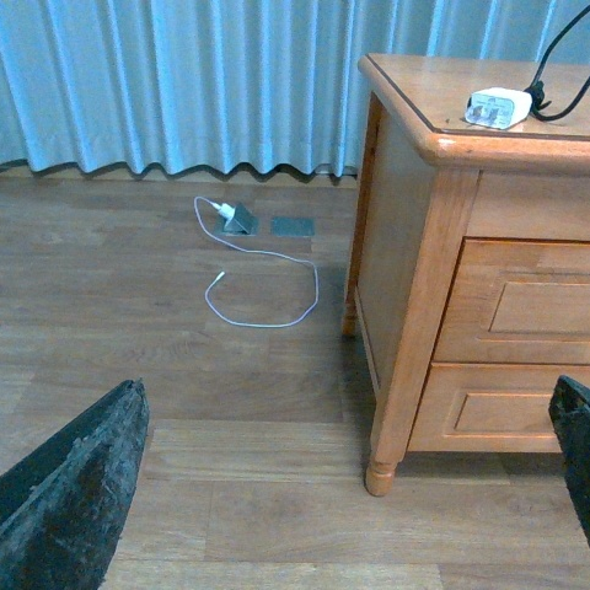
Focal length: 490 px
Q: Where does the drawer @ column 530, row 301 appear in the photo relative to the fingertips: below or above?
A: The drawer @ column 530, row 301 appears above the fingertips in the photo.
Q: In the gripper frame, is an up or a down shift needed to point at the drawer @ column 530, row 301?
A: You'd move down.
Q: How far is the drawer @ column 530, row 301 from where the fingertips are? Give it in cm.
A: Looks like 44.1 cm.
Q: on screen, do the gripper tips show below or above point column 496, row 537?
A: The gripper tips appear above point column 496, row 537 in the image.
